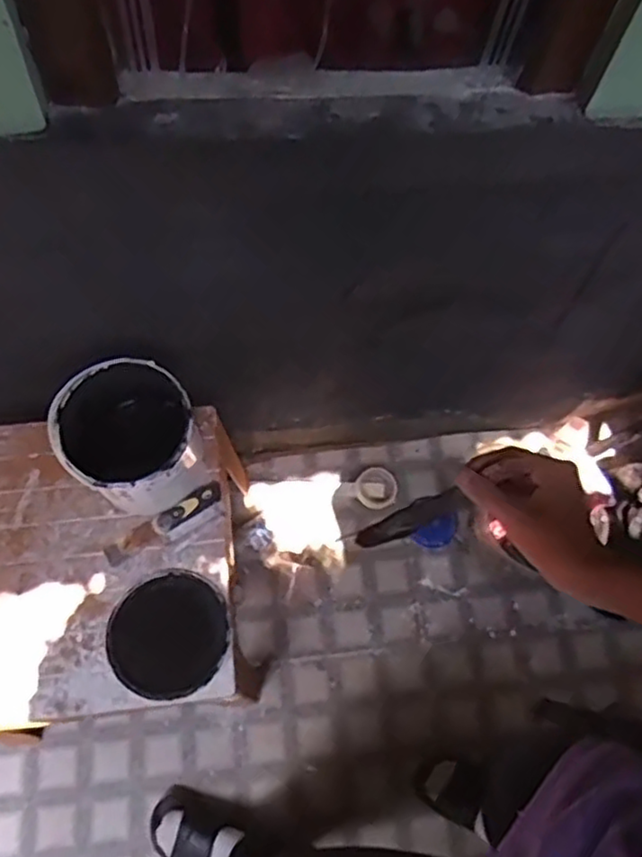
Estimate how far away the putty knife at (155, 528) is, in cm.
105.0
